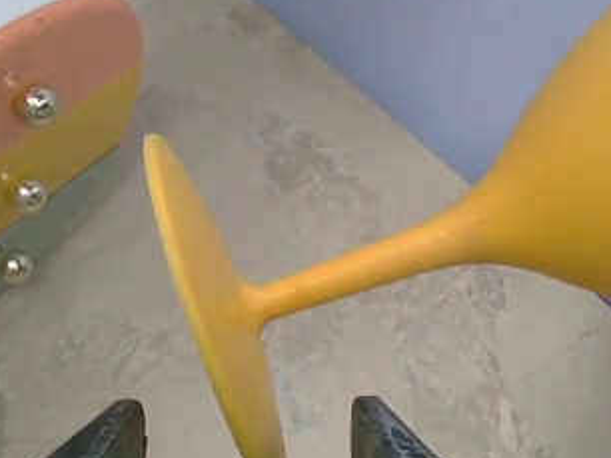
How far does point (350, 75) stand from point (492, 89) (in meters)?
0.165

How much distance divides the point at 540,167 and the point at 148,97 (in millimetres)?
614

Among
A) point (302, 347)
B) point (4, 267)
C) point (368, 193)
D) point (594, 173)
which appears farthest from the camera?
point (368, 193)

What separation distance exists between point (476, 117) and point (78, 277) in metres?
0.449

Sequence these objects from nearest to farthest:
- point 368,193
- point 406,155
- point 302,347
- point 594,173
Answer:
point 594,173 < point 302,347 < point 368,193 < point 406,155

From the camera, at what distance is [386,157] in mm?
803

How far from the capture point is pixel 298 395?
1.984ft

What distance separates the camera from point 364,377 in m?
0.638

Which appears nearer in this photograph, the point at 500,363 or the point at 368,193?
the point at 500,363

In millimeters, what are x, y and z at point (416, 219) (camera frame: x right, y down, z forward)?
(108, -9, 770)

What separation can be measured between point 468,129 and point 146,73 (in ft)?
1.108

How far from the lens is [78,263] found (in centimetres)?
59.3

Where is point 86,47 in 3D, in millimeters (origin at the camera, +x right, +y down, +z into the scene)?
(-118, -97, 421)

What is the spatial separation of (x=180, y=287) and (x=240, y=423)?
0.076ft

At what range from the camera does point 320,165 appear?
0.760 meters

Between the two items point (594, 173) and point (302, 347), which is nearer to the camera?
point (594, 173)

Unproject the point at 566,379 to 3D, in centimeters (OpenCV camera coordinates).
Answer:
(24.6, 14.2, 72.9)

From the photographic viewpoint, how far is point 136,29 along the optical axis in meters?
0.462

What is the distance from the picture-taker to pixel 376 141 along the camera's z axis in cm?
81.0

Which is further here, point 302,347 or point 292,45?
point 292,45

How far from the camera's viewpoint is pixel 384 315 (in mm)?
685

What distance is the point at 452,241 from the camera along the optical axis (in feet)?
0.488

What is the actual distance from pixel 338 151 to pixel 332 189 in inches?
2.05
